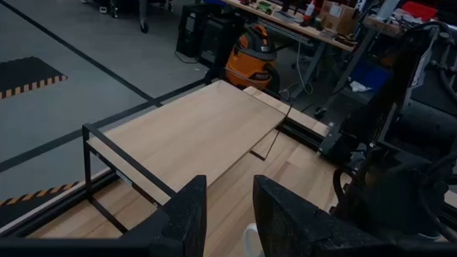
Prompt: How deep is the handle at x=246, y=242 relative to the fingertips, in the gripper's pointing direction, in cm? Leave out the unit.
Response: 30.8

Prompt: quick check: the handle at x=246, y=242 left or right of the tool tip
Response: right

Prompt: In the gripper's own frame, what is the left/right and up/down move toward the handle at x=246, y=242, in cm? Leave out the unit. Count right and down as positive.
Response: (5.8, 28.8)

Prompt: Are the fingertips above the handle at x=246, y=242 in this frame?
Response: yes

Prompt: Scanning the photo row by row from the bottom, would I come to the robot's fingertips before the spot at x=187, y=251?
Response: no

